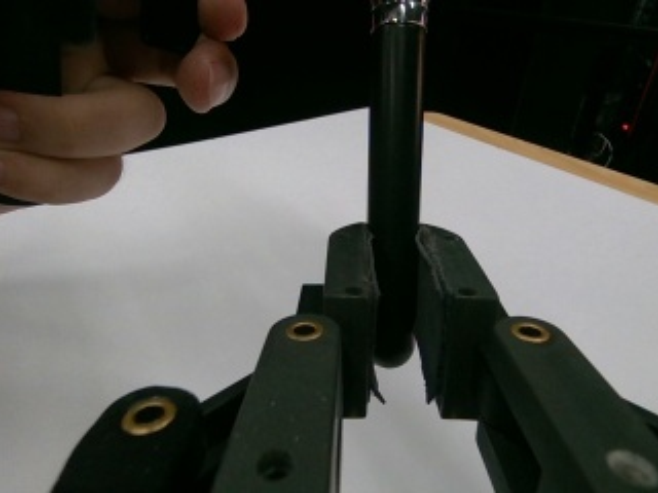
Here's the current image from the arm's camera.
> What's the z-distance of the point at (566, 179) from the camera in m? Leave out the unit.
0.410
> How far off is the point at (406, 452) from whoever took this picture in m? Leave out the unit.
0.182
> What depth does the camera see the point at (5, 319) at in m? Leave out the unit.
0.256
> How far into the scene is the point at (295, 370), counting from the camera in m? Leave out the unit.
0.061
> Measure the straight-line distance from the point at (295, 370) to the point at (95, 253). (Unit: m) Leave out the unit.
0.292
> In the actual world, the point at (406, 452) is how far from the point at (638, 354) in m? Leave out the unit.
0.140
